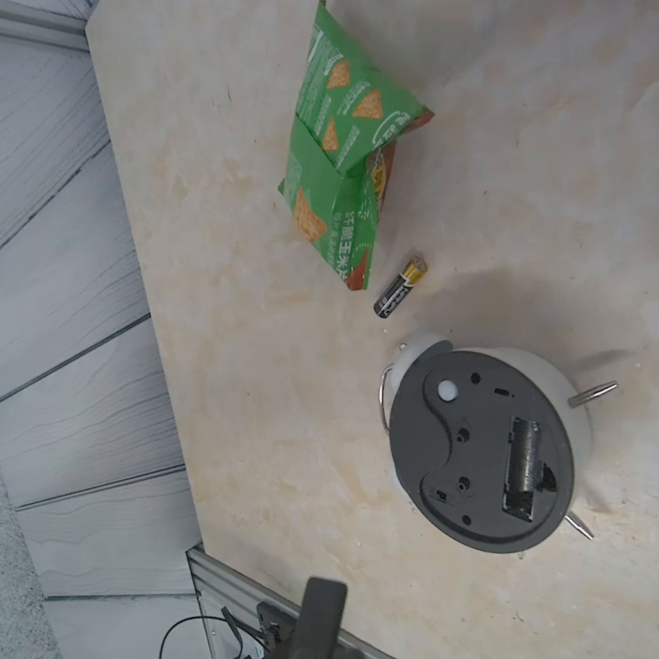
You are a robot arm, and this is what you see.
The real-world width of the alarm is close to 11.6 centimetres.
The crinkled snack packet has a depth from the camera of 29.2 centimetres.
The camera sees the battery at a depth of 33.9 centimetres.
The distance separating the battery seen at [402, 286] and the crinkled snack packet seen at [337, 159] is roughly 9.4 centimetres.
